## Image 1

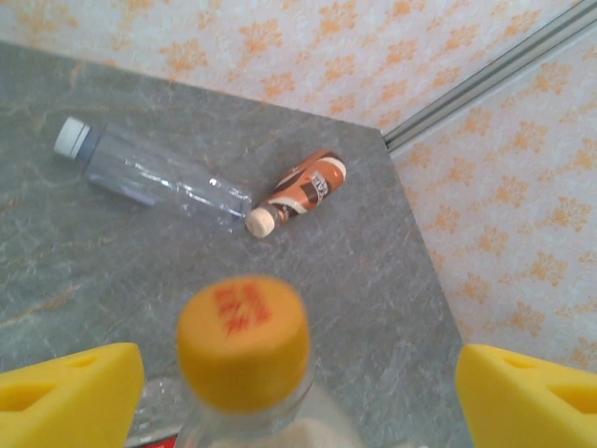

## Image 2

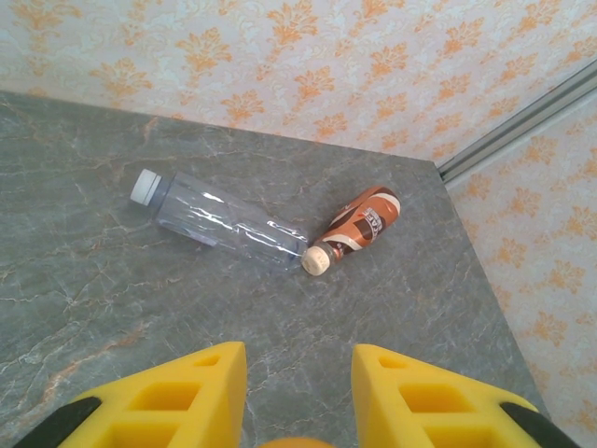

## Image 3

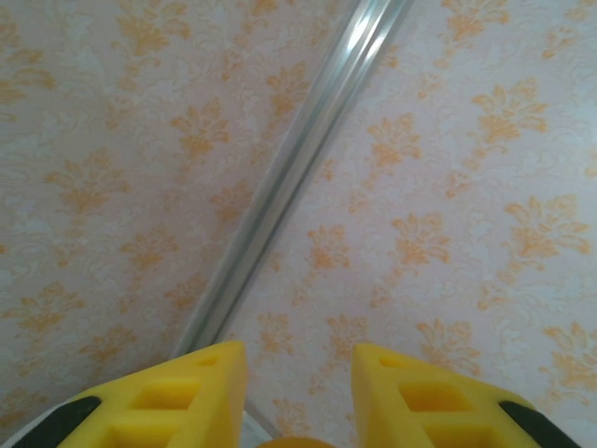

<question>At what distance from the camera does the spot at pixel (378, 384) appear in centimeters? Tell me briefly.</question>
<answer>Around 6.9 cm.</answer>
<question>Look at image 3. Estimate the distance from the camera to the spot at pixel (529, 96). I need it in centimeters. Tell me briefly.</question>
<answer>Approximately 28.2 cm.</answer>
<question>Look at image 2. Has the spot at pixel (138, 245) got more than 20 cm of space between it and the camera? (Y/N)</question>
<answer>Y.</answer>
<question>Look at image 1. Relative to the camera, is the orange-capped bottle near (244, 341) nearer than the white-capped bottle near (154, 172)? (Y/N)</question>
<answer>Y.</answer>
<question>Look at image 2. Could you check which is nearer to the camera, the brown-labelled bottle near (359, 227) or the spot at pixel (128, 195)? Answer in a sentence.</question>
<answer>The spot at pixel (128, 195) sits closer.</answer>
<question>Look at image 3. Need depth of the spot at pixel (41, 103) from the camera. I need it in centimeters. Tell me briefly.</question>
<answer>Depth: 21.7 cm.</answer>
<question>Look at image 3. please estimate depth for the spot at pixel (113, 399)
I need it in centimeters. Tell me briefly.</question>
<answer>Depth: 6.3 cm.</answer>
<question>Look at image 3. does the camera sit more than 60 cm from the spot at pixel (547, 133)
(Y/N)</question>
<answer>N.</answer>
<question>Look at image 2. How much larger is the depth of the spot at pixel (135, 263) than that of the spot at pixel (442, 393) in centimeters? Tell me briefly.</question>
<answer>Approximately 27.1 cm.</answer>
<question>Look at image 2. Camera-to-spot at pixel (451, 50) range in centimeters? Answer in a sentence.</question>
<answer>It's about 46.5 cm away.</answer>
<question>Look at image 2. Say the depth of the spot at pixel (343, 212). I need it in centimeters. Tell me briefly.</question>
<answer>47.6 cm or so.</answer>
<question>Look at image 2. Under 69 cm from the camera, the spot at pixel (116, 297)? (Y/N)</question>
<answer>Y.</answer>
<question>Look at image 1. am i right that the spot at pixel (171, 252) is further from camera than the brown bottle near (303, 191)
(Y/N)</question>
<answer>N.</answer>
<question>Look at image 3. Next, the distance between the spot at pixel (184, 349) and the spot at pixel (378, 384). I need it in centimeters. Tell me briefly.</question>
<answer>44.0 cm</answer>
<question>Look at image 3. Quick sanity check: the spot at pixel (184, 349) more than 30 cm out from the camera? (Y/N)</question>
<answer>Y.</answer>
